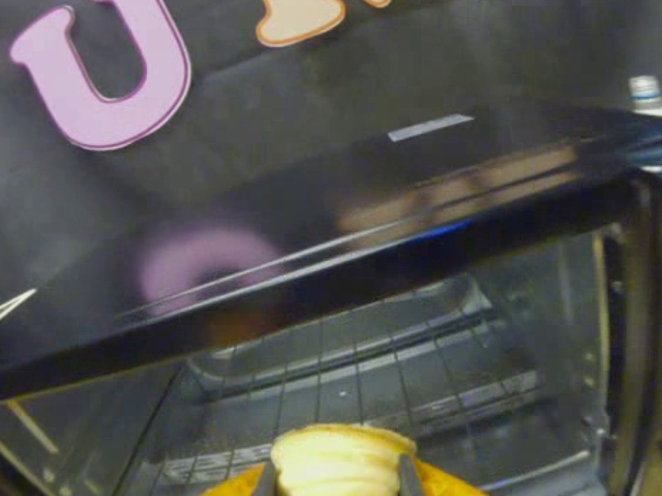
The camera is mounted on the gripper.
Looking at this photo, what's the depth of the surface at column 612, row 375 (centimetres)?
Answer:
13.6 centimetres
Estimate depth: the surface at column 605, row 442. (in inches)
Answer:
6.0 inches
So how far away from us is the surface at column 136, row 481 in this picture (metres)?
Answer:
0.218 metres
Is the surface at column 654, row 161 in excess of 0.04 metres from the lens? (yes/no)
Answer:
yes
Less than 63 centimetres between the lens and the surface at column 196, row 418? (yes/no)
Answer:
yes
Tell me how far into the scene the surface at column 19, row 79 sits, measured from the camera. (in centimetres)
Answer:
56.8 centimetres
